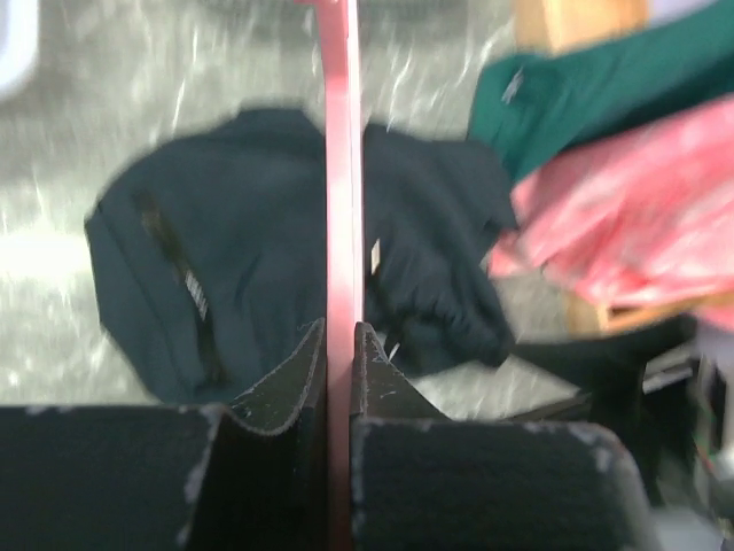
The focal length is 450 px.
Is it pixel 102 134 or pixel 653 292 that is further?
pixel 653 292

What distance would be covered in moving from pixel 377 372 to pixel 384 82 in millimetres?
430

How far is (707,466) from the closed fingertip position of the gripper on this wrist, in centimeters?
19.6

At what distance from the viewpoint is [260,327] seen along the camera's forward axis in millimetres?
321

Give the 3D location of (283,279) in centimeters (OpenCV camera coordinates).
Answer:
(-5.7, 0.1, 31.2)

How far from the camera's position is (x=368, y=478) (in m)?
0.031

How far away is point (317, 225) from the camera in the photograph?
323mm

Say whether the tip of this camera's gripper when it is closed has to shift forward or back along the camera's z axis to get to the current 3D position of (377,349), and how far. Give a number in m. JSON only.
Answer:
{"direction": "back", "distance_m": 0.035}

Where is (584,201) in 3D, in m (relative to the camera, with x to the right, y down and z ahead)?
(0.201, -0.071, 0.409)

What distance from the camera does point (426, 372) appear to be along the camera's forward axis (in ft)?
1.470

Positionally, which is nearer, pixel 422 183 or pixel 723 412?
pixel 723 412

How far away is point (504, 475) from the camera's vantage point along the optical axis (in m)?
0.031

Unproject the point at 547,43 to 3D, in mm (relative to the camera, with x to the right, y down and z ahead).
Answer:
(219, -282, 534)

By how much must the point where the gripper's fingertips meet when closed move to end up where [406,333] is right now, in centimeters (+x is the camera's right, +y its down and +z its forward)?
(4.3, 3.2, 25.7)

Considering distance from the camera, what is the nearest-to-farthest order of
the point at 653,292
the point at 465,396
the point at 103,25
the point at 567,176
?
the point at 103,25, the point at 567,176, the point at 465,396, the point at 653,292

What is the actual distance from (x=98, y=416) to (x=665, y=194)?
1.500 feet

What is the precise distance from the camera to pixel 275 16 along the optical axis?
410 mm

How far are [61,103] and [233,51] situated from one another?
0.144 metres

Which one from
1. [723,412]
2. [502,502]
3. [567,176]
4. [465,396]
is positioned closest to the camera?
[502,502]

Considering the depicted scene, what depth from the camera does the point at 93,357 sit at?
1.043 ft

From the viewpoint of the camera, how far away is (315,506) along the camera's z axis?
0.071m

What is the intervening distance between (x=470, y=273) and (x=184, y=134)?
0.848 feet

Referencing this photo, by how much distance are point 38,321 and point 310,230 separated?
19.6 centimetres

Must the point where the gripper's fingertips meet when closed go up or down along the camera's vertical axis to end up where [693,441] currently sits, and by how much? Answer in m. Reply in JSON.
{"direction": "down", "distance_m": 0.065}

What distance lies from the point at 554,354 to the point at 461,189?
181 millimetres

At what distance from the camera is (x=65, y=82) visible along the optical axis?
12.79 inches
